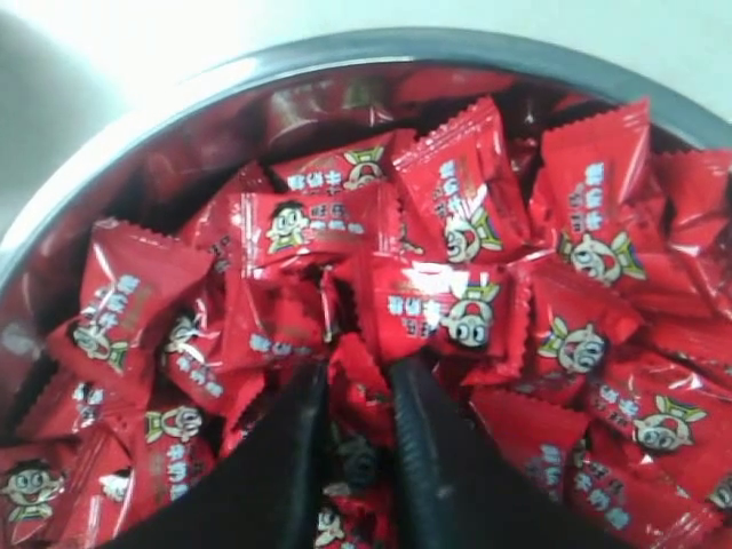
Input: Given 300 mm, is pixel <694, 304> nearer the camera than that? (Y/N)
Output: Y
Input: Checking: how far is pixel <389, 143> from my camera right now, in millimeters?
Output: ~148 mm
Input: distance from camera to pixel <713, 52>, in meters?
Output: ~0.154 m
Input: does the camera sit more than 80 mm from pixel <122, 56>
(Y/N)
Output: Y
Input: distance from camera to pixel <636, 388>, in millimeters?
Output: ~127 mm
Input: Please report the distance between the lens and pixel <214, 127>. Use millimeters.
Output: ~141 mm
